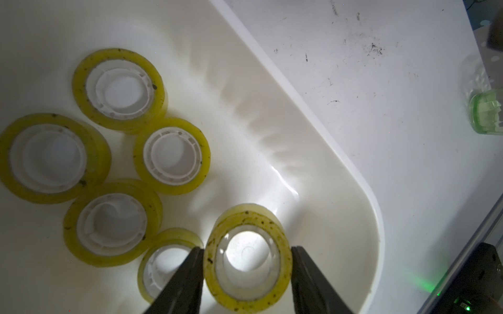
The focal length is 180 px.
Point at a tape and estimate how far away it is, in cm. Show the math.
Position in the image: (247, 291)
Endpoints: (203, 258), (291, 258)
Span in the image = 291 - 203 = 88 px
Actual span ≈ 4.2 cm
Depth = focal length * actual span / span in the image = 180 * 4.2 / 88 = 8.6 cm
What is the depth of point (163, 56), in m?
0.131
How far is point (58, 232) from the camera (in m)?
0.115
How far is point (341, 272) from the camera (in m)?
0.122
